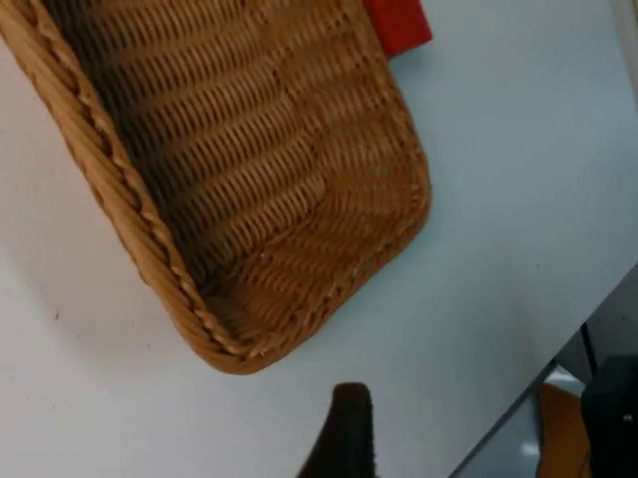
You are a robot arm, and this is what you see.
[request] How far into the scene is pixel (349, 250), counting from the camera (centimetres)?
[reply] 33.6
[request] How far into the scene is the red cube at (399, 22), counting from the camera (centimetres)?
[reply] 39.7
[request] How far into the scene is the basket at (240, 190), counting from the camera (centimetres)?
[reply] 33.8
[request] How far into the scene is pixel (477, 394), counting from the camera (centimetres)?
[reply] 46.9
[request] How far into the scene is pixel (92, 322), counting from the camera (centimetres)?
[reply] 28.1
[request] How far into the scene is pixel (592, 56), counting from the camera (centimetres)?
[reply] 69.6
[request] I want to know how far pixel (184, 106) is from the camera. I need it in centimetres.
[reply] 32.1
